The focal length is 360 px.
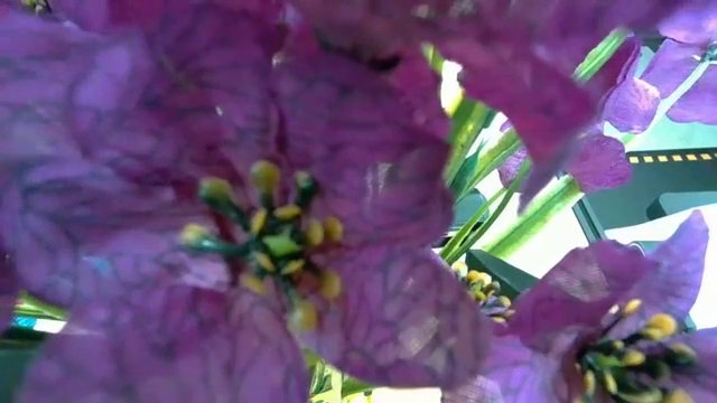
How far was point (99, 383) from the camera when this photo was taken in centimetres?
3.6

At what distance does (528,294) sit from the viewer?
0.242 ft

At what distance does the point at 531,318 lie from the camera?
0.229 feet

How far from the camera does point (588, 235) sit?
0.35 meters

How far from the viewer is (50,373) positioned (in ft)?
0.12

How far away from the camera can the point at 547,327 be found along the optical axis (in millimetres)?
65
